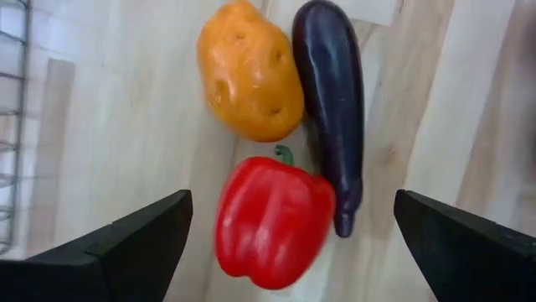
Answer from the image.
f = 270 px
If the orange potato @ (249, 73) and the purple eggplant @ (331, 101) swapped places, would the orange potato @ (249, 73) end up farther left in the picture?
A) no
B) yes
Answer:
A
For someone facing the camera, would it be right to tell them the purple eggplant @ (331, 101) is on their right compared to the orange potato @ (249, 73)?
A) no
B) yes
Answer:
A
